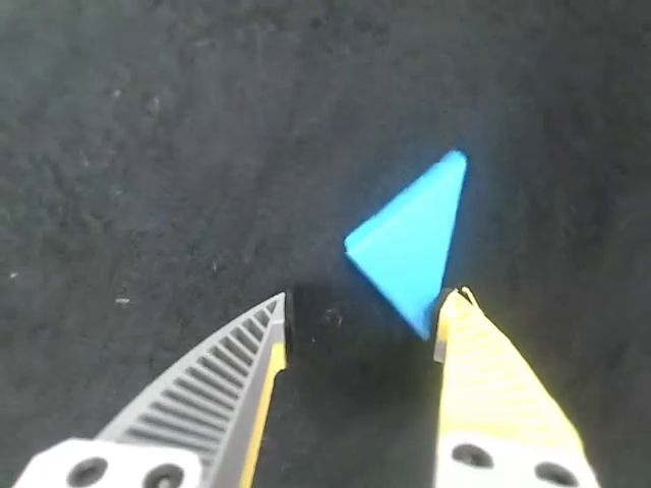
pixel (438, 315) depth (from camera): 119 millimetres.
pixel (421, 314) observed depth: 122 millimetres.
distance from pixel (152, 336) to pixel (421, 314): 71 millimetres.
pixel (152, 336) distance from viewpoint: 120 millimetres.
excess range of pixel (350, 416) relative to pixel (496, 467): 63 millimetres.
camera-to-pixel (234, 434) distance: 82 millimetres.
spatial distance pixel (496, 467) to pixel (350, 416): 68 millimetres.
